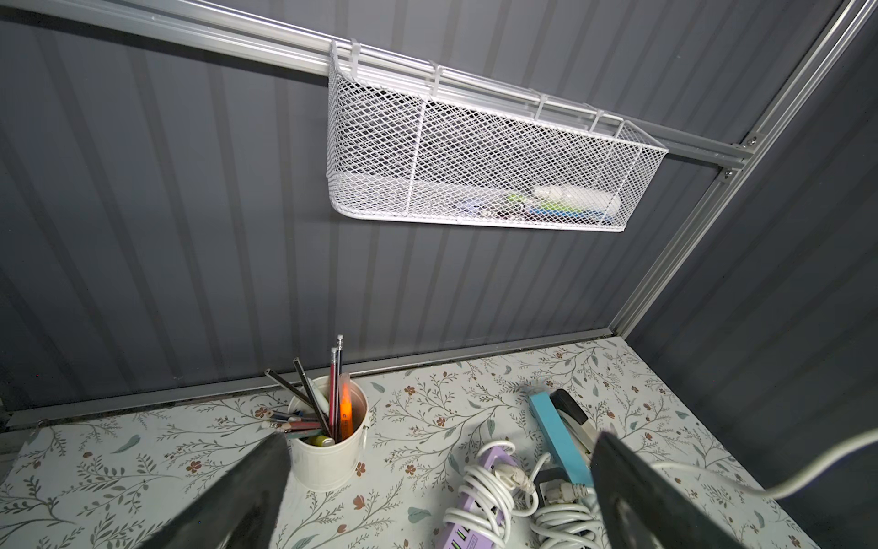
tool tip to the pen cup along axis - 6.8 inches.
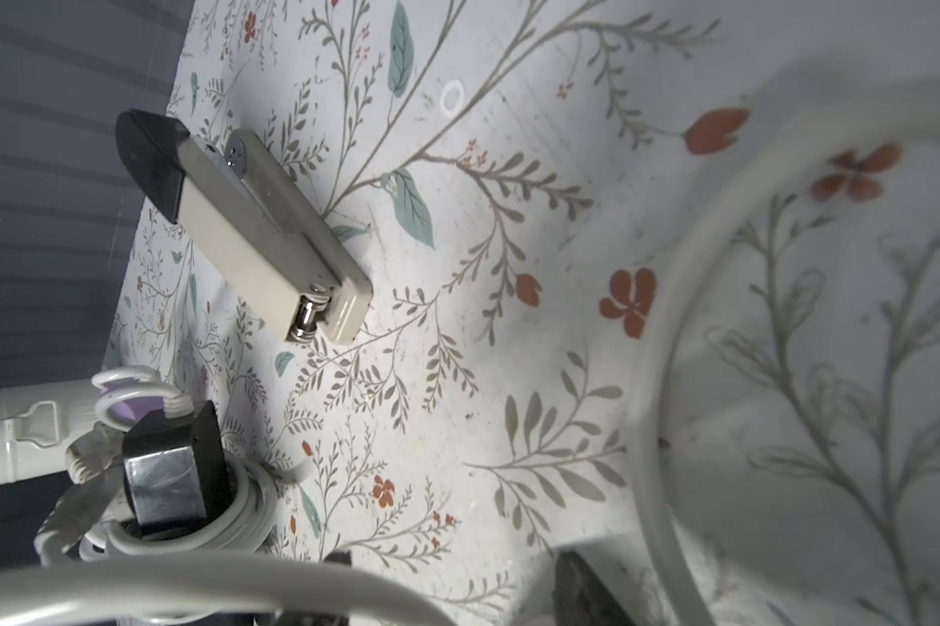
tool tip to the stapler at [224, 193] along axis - 4.6 inches.
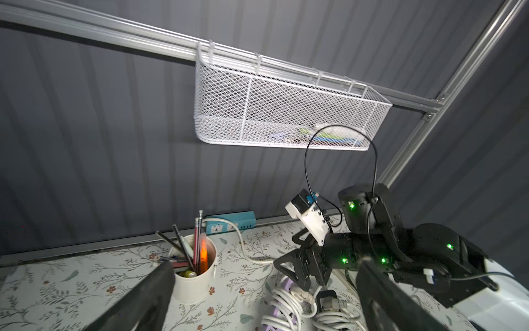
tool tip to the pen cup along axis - 6.6 inches.
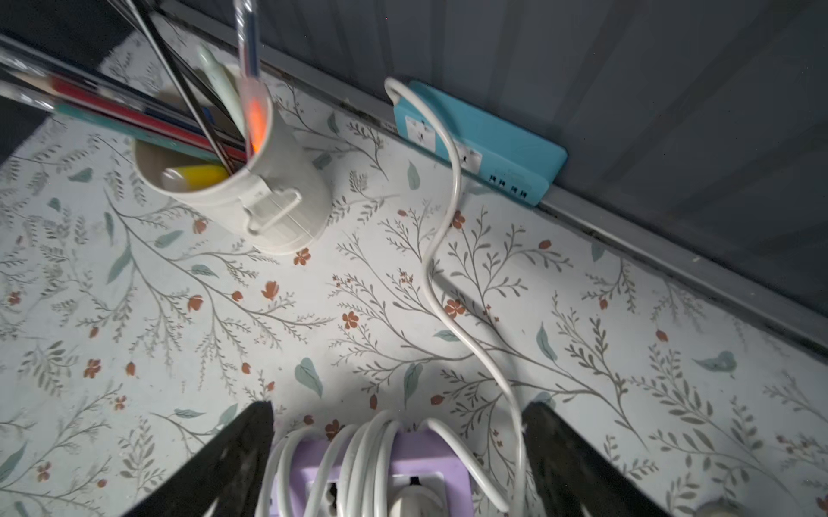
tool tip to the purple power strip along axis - 1.6 inches.
